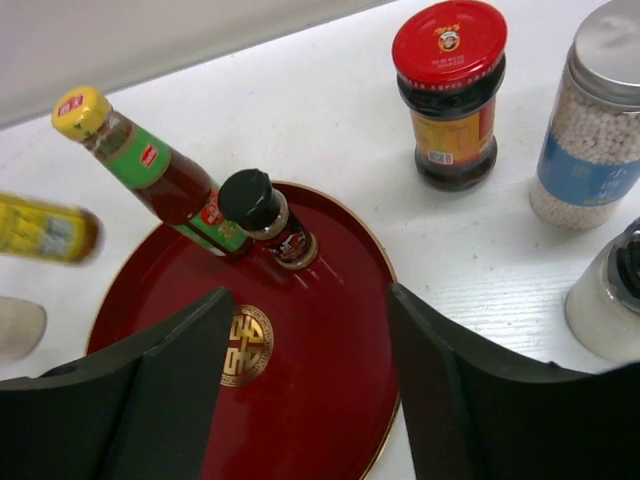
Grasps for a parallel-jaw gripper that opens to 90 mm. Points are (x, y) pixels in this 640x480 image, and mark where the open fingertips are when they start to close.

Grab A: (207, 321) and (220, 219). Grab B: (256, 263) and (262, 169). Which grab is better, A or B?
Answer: B

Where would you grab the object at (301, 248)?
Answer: [[231, 243], [293, 183]]

